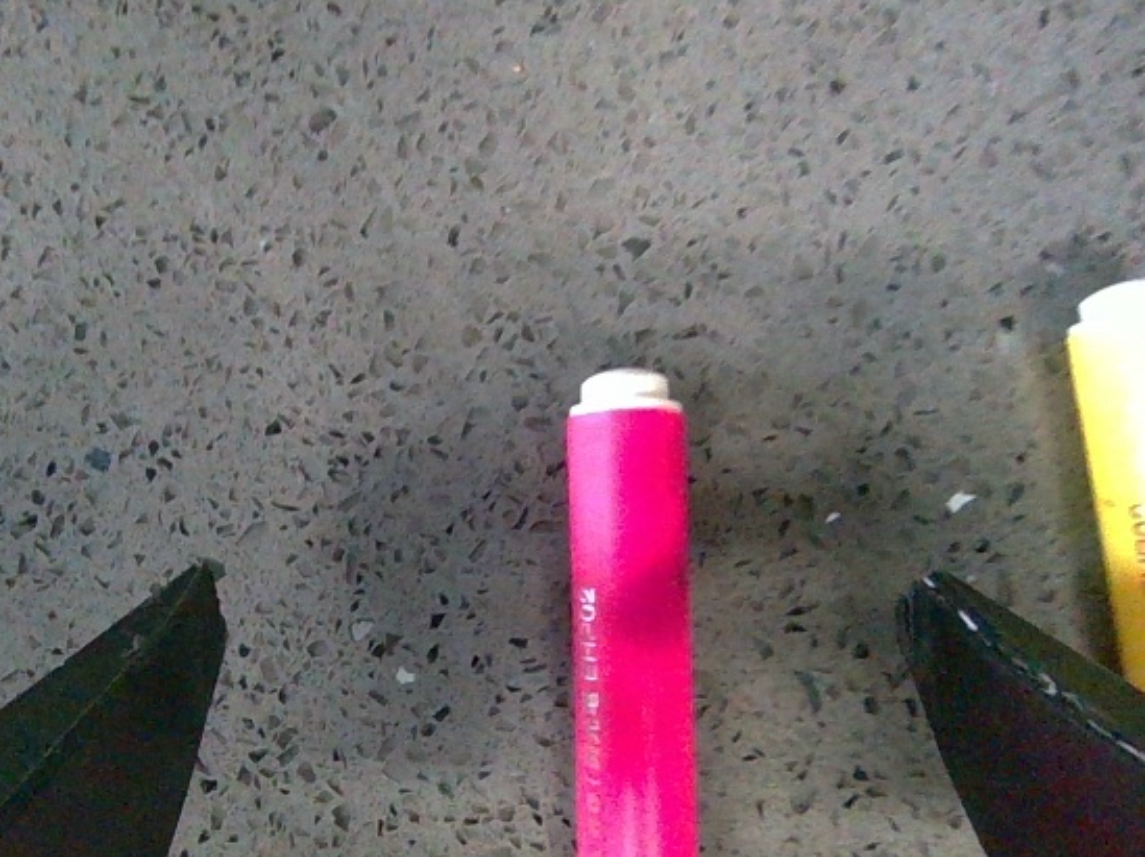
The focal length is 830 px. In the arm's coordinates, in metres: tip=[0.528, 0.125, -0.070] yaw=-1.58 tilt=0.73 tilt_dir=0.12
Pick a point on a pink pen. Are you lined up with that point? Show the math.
Pink pen: pixel (637, 835)
Spot straight below the gripper: (546, 592)
Gap right in the picture ≈ 0.011 m
Gap up in the picture ≈ -0.028 m
Picture right, in the arm's axes = (cos(yaw), sin(yaw)) = (cos(-1.58), sin(-1.58)) = (-0.009, -1.000)
Picture up, in the arm's axes = (-sin(yaw), cos(yaw)) = (1.000, -0.009)
Move = gap right × picture right + gap up × picture up = 0.011 × (-0.009, -1.000) + (-0.028) × (1.000, -0.009) = (-0.028, -0.011) m
New position = tip + move = (0.528, 0.125) + (-0.028, -0.011) = (0.500, 0.114) m
Distance to move = √((-0.028)² + (-0.011)²) = 0.030 m
Lined up (within 0.02 m)? 0.030 ≥ 0.02, so no
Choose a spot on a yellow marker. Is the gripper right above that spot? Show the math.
Yellow marker: pixel (1106, 345)
Spot straight below the gripper: (546, 592)
Gap right in the picture ≈ 0.071 m
Gap up in the picture ≈ 0.033 m
Picture right, in the arm's axes = (cos(yaw), sin(yaw)) = (cos(-1.58), sin(-1.58)) = (-0.009, -1.000)
Picture up, in the arm's axes = (-sin(yaw), cos(yaw)) = (1.000, -0.009)
Move = gap right × picture right + gap up × picture up = 0.071 × (-0.009, -1.000) + 0.033 × (1.000, -0.009) = (0.032, -0.071) m
New position = tip + move = (0.528, 0.125) + (0.032, -0.071) = (0.560, 0.054) m
Distance to move = √(0.032² + (-0.071)²) = 0.078 m
Lined up (within 0.02 m)? 0.078 ≥ 0.02, so no
